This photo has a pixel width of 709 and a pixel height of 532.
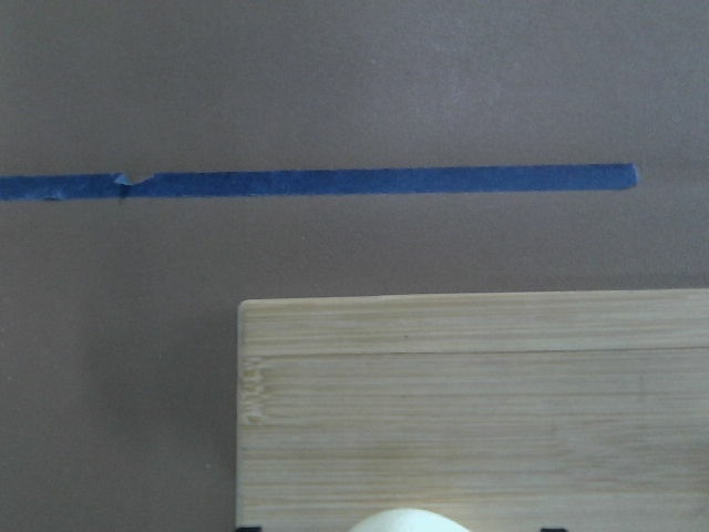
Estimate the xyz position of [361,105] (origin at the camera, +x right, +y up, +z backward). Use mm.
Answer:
(2, 63, -202)

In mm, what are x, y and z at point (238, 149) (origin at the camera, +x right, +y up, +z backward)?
(-46, 45, -202)

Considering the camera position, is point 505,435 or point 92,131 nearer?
point 505,435

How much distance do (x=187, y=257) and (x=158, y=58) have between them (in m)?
0.083

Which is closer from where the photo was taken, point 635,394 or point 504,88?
point 635,394

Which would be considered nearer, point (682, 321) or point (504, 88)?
point (682, 321)

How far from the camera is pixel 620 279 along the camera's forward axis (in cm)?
19.1

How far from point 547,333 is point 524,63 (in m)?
0.106

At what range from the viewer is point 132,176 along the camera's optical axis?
7.97 inches

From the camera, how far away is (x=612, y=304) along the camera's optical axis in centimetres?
17.4

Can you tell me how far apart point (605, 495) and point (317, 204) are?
0.141m

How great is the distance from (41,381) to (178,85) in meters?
0.127

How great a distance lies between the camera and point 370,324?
0.176m

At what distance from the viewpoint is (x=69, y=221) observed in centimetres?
20.1

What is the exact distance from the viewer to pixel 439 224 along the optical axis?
0.196 metres

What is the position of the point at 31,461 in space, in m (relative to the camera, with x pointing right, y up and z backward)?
(-0.122, -0.074, -0.191)

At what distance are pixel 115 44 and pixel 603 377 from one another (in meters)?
0.224

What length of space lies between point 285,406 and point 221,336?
0.040 m

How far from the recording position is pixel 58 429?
0.631 feet

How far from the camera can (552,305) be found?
175mm

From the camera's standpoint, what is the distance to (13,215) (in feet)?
0.664
